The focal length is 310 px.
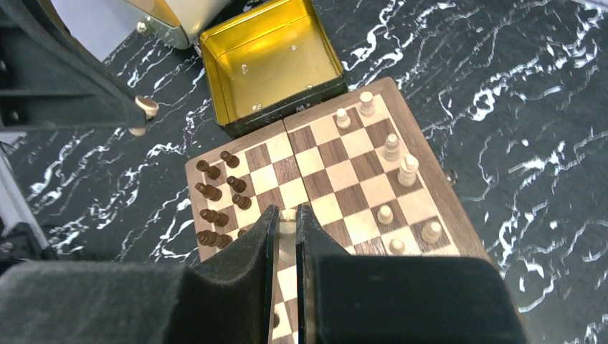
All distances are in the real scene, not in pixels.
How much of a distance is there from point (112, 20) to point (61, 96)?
0.507 metres

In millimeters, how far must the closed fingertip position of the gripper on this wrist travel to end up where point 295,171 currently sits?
217

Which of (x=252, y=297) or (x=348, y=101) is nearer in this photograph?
(x=252, y=297)

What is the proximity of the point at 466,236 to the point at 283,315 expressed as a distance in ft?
0.645

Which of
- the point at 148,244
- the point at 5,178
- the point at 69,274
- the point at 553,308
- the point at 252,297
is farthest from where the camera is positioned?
the point at 5,178

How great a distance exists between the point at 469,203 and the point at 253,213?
23.7 cm

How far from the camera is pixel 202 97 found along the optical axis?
1.559ft

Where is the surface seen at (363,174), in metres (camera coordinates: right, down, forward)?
(0.065, -0.001, 0.344)

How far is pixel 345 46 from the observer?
440mm

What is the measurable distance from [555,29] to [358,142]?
277mm

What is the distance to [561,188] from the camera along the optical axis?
313 mm

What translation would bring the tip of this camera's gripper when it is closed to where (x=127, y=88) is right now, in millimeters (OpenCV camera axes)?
(-123, -82, 78)

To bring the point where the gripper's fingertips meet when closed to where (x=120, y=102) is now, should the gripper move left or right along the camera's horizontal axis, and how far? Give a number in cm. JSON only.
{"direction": "left", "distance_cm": 11.9}

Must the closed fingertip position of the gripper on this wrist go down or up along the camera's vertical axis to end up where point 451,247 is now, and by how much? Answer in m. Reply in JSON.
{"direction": "down", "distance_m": 0.052}

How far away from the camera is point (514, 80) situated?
14.27 inches

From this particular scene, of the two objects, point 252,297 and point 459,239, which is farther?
point 459,239

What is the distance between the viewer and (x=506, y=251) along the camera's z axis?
1.006ft

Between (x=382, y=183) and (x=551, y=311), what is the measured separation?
19.1 centimetres

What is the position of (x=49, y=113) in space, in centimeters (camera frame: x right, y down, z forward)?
(-16.8, -4.1, 20.2)

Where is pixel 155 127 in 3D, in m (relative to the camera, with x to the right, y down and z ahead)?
(-0.229, -0.074, 0.478)

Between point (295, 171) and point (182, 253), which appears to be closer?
point (295, 171)

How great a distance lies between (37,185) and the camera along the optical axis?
50.2 cm

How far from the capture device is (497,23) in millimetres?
393

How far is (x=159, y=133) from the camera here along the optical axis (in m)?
0.472

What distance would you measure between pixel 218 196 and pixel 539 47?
0.424 metres

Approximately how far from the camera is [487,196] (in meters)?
0.328

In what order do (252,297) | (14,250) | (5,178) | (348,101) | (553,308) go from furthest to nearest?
(5,178), (14,250), (348,101), (553,308), (252,297)
